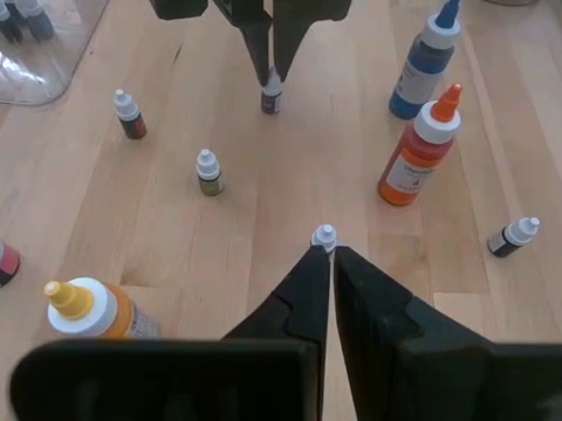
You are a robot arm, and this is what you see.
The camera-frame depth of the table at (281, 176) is 0.335 metres.
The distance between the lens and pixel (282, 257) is 0.297 metres.
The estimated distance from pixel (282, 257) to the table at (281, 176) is 0.077 metres.
